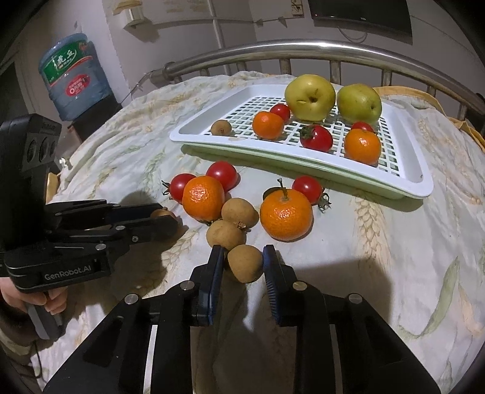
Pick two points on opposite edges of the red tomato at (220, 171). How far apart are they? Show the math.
True span ≈ 3.0 cm
Endpoints: (212, 164), (235, 185)
Apparent span = √((235 − 212)² + (185 − 164)²) = 31 px
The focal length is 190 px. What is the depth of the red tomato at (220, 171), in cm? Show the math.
Depth = focal length × true span ÷ apparent span = 190 × 3.0 ÷ 31 = 18.4 cm
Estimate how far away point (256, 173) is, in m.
0.188
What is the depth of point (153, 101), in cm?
40.9
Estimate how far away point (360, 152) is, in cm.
14.5
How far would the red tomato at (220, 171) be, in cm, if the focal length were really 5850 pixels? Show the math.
Depth = focal length × true span ÷ apparent span = 5850 × 3.0 ÷ 31 = 566.1 cm
